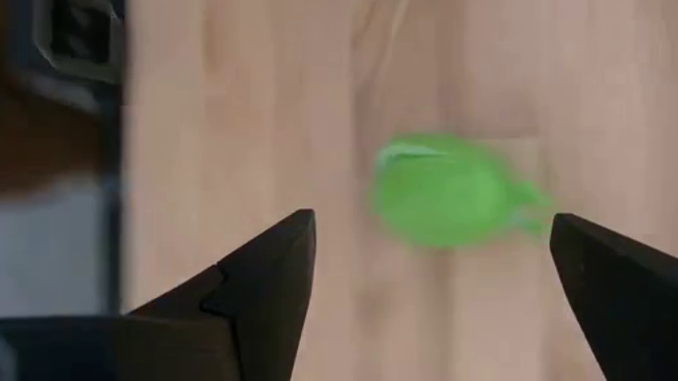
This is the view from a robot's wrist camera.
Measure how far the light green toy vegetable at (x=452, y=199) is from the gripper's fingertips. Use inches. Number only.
2.7
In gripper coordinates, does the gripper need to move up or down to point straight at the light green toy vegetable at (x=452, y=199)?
down
